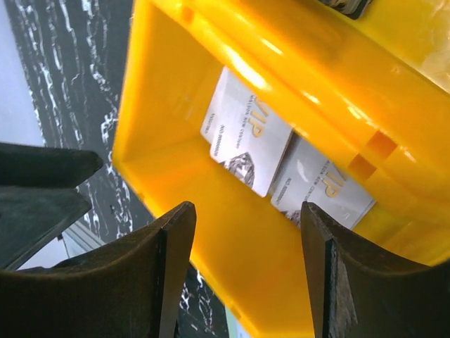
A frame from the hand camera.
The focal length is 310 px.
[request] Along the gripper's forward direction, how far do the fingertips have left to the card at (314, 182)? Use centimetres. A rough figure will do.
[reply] 3
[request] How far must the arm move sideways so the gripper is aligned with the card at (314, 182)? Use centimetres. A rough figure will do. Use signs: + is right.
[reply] 4
